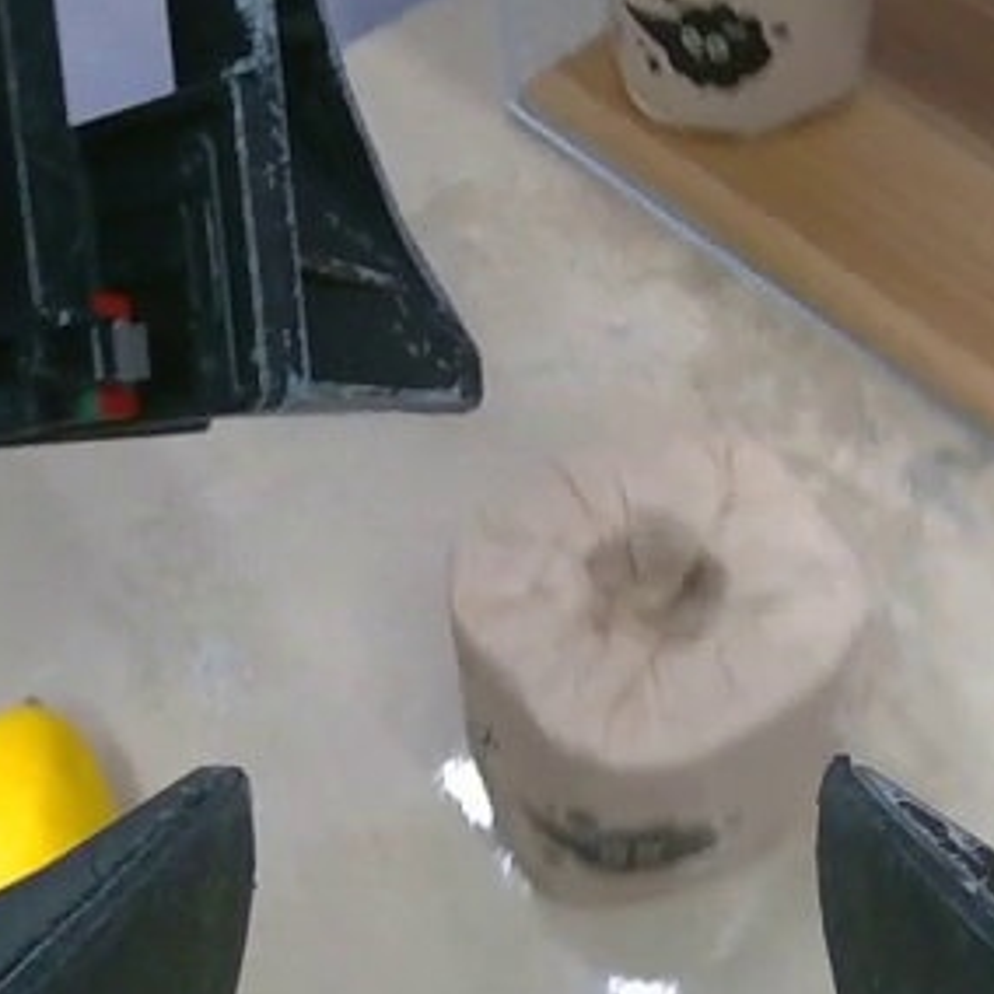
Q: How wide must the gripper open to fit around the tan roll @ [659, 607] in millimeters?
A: approx. 102 millimeters
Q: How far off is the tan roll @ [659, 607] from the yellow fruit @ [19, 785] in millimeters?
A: approx. 201 millimeters
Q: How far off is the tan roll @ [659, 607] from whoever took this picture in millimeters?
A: approx. 360 millimeters
